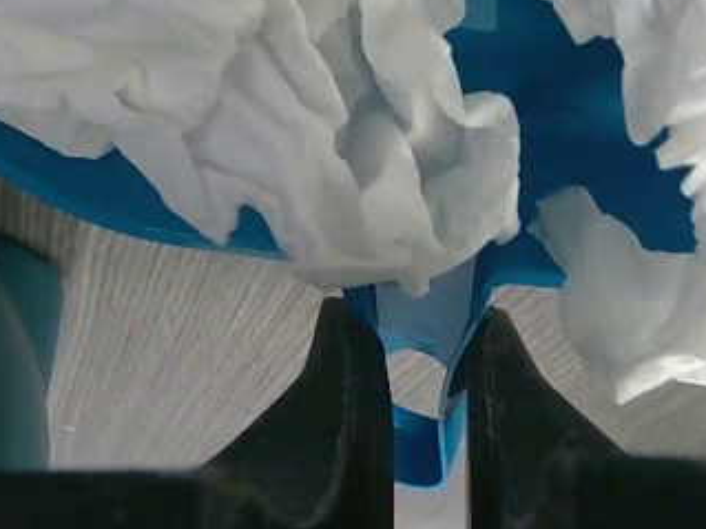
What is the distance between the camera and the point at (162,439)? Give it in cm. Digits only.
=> 27.6
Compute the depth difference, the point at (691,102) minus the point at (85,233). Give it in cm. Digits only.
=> -10.0
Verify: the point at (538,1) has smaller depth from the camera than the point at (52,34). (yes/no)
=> no
